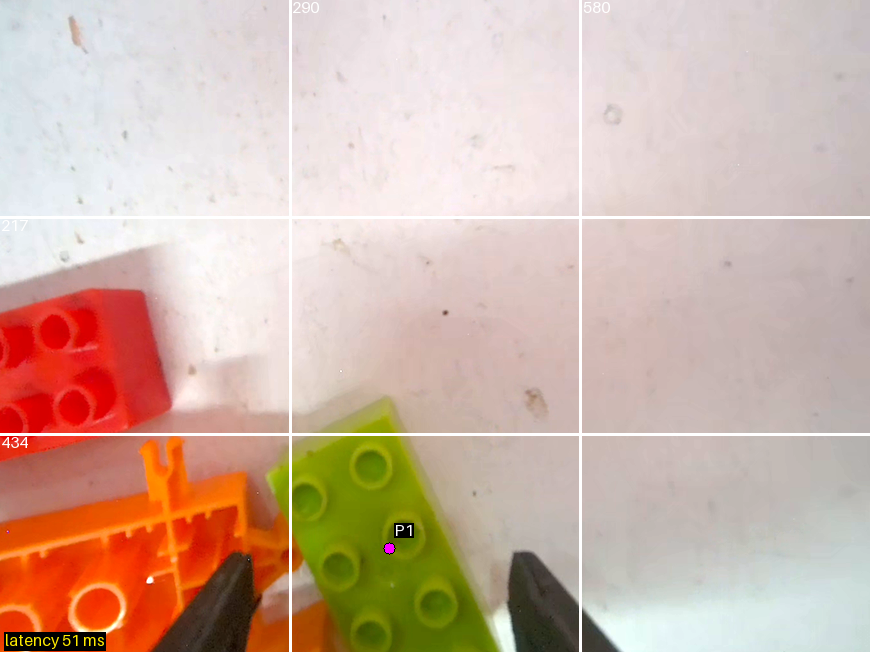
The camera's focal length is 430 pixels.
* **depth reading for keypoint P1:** 9 centimetres
